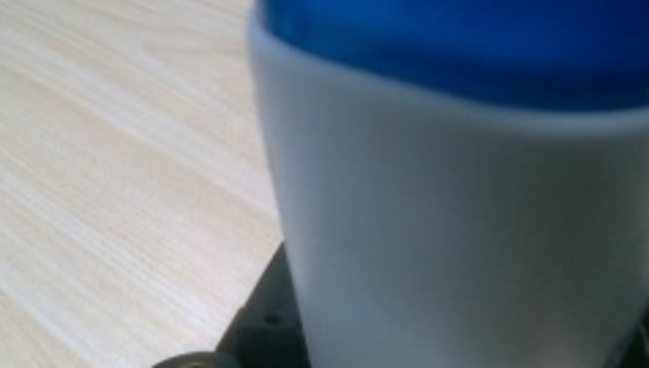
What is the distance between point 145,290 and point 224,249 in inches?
1.20

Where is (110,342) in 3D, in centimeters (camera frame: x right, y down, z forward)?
(-6.9, 5.2, 20.1)

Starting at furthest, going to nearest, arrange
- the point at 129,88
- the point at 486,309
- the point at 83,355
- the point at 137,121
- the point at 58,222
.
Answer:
1. the point at 129,88
2. the point at 137,121
3. the point at 58,222
4. the point at 83,355
5. the point at 486,309

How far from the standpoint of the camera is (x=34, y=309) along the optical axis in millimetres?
215

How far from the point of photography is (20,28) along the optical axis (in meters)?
0.364

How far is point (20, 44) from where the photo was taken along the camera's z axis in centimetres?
35.1

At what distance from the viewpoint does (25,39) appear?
0.354 metres

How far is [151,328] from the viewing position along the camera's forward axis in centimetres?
20.3

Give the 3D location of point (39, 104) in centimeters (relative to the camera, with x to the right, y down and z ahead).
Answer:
(-13.4, -3.7, 30.7)

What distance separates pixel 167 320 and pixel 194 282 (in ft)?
0.056

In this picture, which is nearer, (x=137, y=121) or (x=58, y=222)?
(x=58, y=222)

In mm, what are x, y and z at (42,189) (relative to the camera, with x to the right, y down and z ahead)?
(-114, 3, 260)

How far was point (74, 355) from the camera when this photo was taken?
7.84 inches

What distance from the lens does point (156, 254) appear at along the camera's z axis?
0.227 metres

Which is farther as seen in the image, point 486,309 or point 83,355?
point 83,355

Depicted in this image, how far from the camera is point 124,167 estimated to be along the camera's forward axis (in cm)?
26.6

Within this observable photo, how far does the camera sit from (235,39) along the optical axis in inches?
13.23

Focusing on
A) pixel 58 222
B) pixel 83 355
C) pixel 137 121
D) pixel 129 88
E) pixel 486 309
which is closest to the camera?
pixel 486 309

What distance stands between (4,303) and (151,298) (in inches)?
1.99

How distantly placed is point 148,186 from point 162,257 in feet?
0.136

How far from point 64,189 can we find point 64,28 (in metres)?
0.140

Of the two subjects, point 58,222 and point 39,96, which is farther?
point 39,96

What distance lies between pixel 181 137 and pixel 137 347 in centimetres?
10.7
